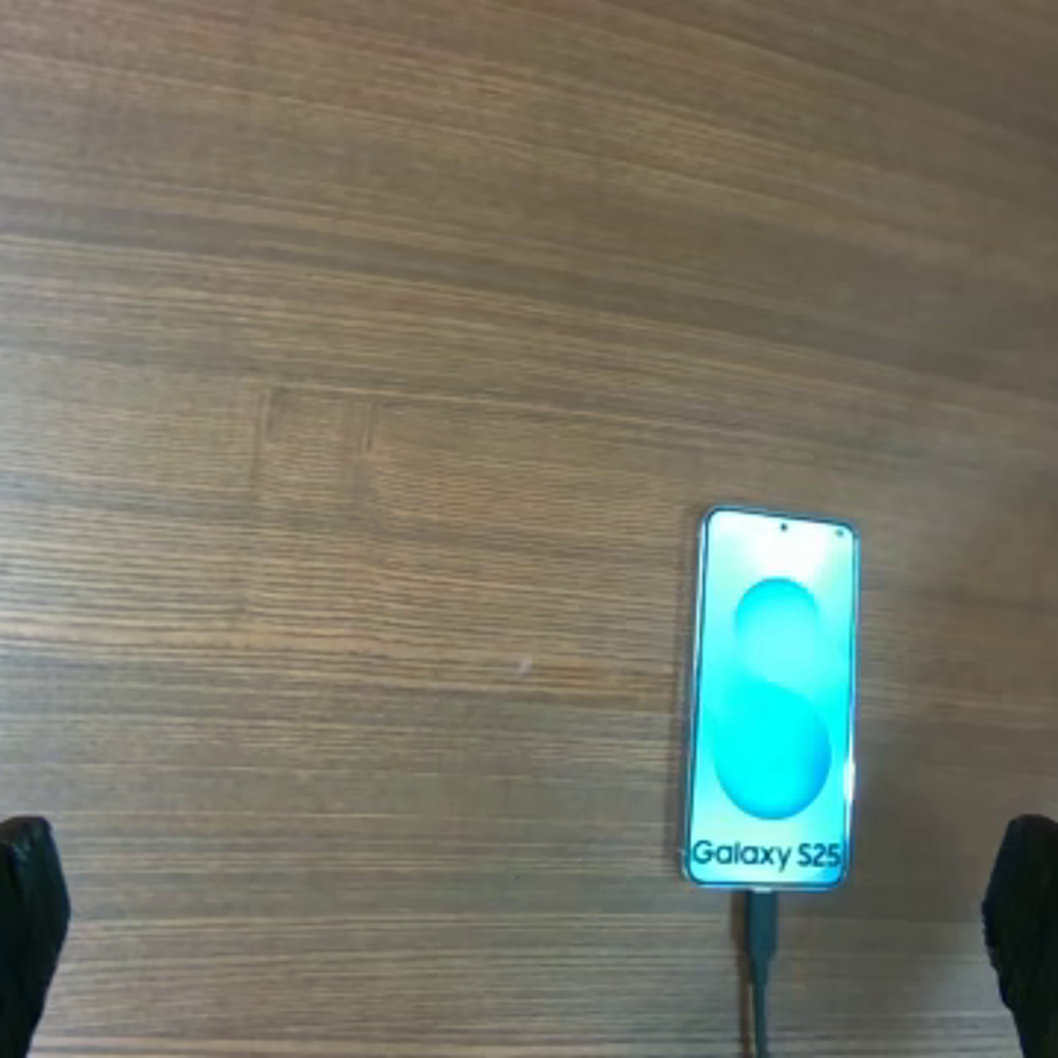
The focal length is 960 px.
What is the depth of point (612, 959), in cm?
35.3
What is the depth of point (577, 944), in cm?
35.0
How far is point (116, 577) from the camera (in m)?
0.321
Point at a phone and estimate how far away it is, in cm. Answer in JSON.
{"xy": [777, 583], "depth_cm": 38.2}
